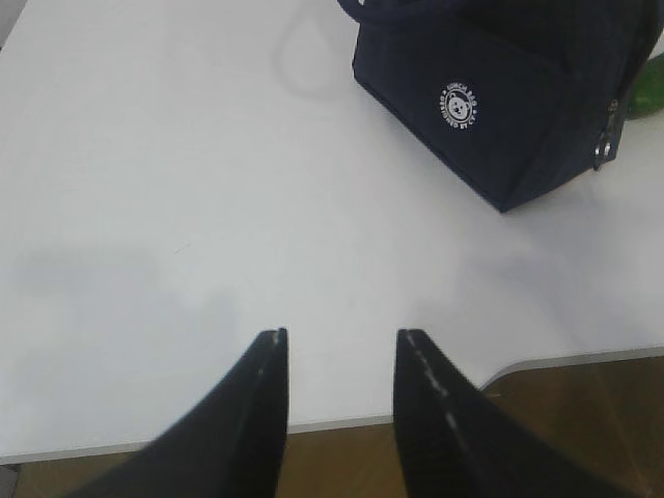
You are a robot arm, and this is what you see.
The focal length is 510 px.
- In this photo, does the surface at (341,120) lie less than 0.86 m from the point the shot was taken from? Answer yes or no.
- Yes
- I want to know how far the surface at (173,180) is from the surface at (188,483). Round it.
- 0.37 m or so.
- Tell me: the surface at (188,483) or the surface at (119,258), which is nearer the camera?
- The surface at (188,483) is the nearer one.
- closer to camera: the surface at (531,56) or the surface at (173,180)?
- The surface at (531,56) is the nearer one.
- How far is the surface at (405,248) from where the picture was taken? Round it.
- Its depth is about 0.36 m.
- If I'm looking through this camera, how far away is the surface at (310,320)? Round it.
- Around 0.33 m.
